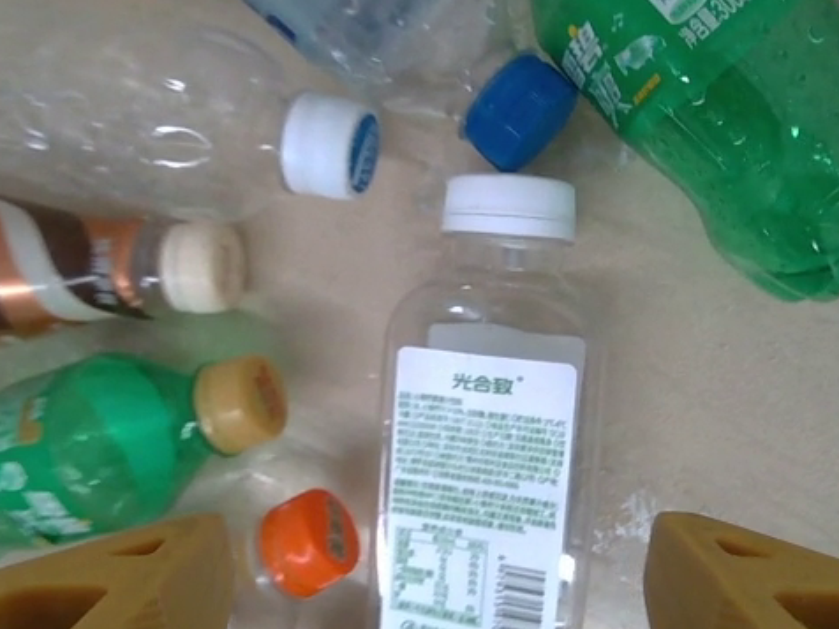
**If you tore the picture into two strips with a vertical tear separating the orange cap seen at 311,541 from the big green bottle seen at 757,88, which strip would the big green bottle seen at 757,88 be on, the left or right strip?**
right

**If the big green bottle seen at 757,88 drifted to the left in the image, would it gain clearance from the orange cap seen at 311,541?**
no

